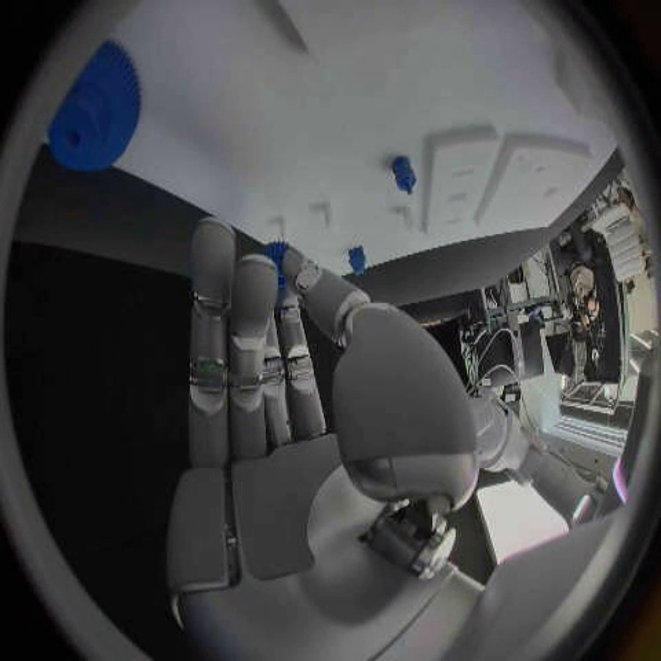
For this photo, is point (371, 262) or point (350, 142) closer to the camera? point (350, 142)
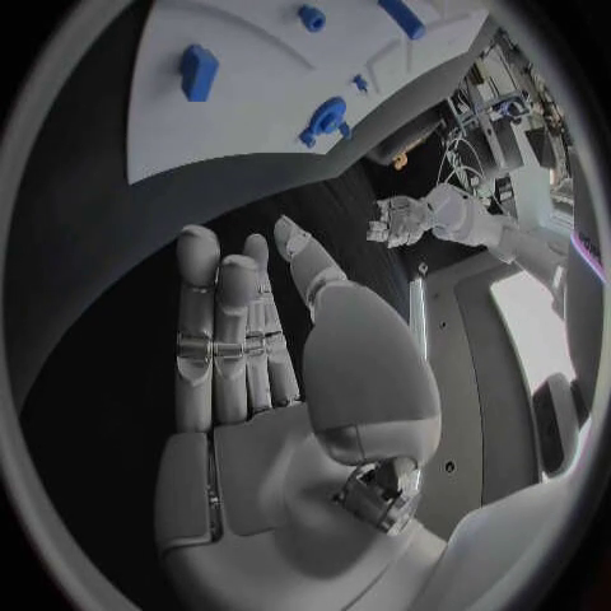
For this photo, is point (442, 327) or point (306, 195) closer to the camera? point (306, 195)
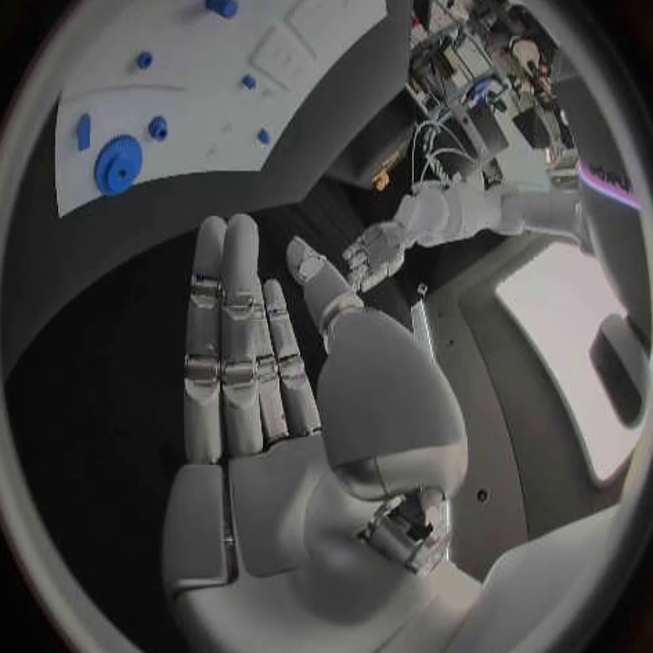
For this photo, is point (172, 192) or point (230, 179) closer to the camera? point (172, 192)
